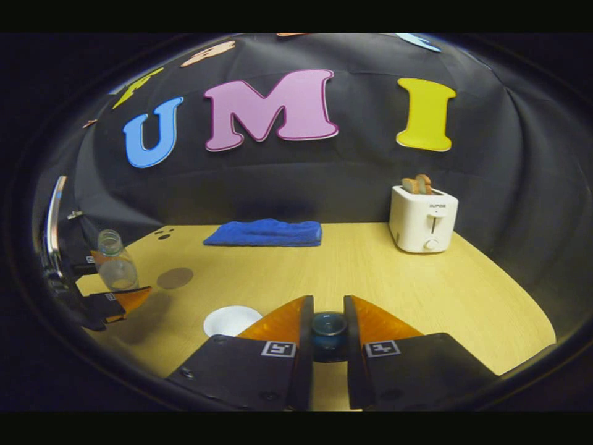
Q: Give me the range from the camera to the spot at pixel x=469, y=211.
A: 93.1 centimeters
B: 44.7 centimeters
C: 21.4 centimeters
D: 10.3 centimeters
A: B
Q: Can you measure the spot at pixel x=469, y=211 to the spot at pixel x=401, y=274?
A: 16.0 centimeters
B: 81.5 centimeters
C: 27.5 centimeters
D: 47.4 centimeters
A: D
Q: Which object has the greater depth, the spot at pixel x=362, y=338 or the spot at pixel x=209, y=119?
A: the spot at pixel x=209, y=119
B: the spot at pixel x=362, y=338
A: A
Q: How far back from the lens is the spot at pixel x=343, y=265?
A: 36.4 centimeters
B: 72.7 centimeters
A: A
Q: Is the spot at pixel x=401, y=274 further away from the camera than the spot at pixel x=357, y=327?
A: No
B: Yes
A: B
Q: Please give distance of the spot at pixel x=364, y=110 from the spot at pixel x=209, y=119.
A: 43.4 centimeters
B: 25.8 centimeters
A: A
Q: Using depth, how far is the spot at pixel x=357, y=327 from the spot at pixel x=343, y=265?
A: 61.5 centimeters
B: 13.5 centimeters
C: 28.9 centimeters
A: C
